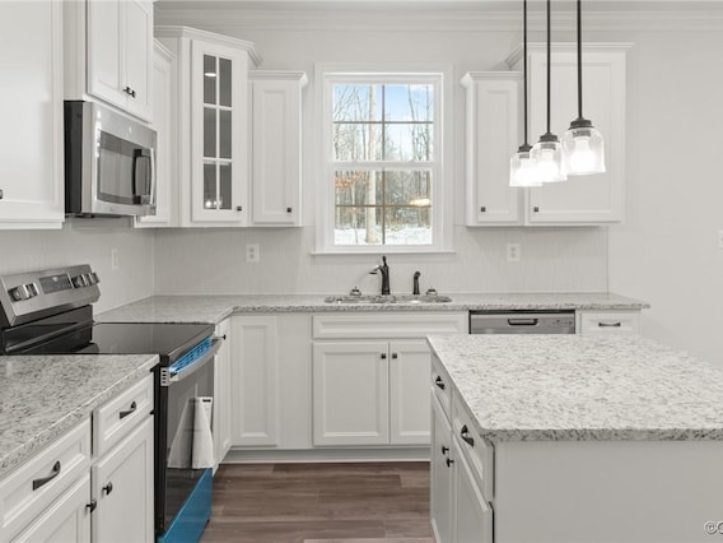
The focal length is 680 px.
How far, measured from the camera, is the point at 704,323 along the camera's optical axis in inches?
171

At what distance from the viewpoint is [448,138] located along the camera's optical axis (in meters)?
4.29

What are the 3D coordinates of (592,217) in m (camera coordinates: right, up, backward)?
(1.36, 0.32, -3.97)

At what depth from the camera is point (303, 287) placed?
14.2 feet

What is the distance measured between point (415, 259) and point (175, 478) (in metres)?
2.27

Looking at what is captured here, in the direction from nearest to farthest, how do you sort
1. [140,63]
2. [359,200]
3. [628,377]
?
[628,377], [140,63], [359,200]

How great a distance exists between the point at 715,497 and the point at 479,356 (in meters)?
0.89

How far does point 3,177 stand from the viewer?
1.91 metres

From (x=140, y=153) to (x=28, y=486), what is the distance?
1654mm

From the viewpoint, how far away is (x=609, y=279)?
433cm

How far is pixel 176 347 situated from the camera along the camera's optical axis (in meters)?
2.45

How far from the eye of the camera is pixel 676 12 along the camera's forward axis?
4.23 metres

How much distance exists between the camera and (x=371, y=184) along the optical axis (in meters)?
4.42

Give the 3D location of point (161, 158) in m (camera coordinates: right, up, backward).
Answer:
(-1.04, 0.59, -3.57)

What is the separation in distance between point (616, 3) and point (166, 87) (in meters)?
2.73

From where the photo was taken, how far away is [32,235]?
106 inches

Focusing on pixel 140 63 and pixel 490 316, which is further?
pixel 490 316

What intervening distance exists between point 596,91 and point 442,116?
3.07ft

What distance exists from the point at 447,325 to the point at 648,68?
84.7 inches

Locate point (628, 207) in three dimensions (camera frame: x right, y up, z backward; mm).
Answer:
(1709, 412, -4322)

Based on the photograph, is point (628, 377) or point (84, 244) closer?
point (628, 377)

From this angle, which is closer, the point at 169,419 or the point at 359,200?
the point at 169,419

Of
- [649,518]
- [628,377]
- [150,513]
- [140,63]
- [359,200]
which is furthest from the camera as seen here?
[359,200]
